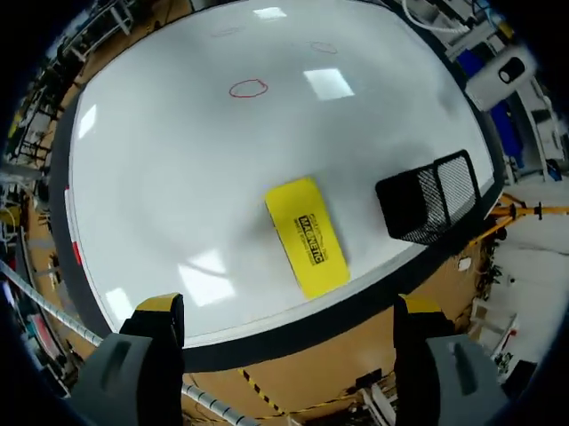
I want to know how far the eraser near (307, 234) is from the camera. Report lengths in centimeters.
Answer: approx. 16.7 cm
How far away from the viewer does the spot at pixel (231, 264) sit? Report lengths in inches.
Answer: approx. 7.3 in
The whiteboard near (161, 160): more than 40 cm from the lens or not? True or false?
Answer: false
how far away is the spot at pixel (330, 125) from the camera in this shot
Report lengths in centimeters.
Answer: approx. 19.7 cm
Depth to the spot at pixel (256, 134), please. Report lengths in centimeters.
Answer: approx. 18.8 cm
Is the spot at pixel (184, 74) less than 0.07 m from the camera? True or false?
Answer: false
